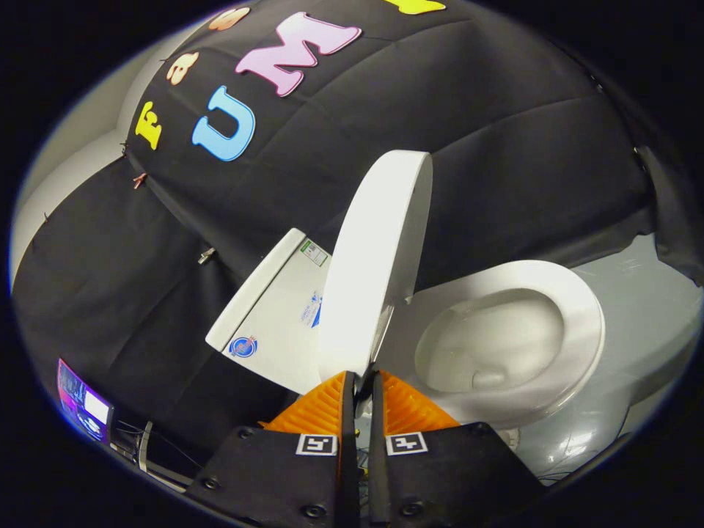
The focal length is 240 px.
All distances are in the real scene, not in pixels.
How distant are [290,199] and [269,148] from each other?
23.3 cm

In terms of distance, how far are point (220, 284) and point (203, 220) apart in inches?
15.82

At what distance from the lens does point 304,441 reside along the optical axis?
6.1 centimetres

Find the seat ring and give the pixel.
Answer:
[584, 323]

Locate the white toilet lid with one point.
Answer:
(375,257)

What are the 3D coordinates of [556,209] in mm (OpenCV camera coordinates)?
(590, -193, 491)

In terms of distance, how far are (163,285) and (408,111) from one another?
1.262 meters

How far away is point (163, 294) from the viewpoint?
0.879 m

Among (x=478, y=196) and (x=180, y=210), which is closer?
(x=478, y=196)

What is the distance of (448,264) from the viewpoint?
80.3cm

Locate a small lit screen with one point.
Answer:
(83,403)

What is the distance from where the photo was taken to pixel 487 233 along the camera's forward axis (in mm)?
655

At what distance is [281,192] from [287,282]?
49.7 centimetres

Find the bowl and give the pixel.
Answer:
(496, 337)

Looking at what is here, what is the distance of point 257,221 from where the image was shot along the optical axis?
0.977 m

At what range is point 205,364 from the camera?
865 millimetres

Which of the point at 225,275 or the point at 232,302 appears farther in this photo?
the point at 225,275

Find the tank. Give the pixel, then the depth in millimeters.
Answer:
[276,308], 439 millimeters

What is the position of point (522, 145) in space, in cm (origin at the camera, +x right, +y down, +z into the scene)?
(42.3, -35.3, 41.9)

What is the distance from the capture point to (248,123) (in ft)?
2.074

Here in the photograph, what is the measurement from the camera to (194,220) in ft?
3.493

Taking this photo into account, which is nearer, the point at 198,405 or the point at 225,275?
the point at 198,405
